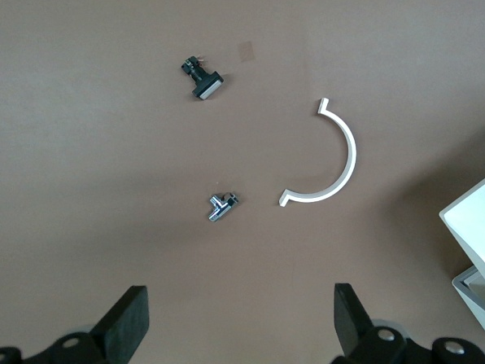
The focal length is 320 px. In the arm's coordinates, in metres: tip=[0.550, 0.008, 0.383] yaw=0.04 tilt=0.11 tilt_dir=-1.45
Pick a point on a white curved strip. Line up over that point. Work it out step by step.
White curved strip: pixel (301, 197)
Where the gripper would land: (254, 163)
Offset right in the picture: about 0.079 m
Offset up in the picture: about -0.057 m
Picture right, in the arm's axes = (cos(yaw), sin(yaw)) = (cos(0.04), sin(0.04)) = (0.999, 0.040)
Picture up, in the arm's axes = (-sin(yaw), cos(yaw)) = (-0.040, 0.999)
Move = offset right * picture right + offset up * picture up = 0.079 * (0.999, 0.040) + (-0.057) * (-0.040, 0.999) = (0.081, -0.054) m
Goal = tip + move = (0.550, 0.008) + (0.081, -0.054) = (0.631, -0.046) m
Length of the move = sqrt(0.081^2 + (-0.054)^2) = 0.097 m
Lined up before the move (within 0.02 m)? 0.097 >= 0.02, so no
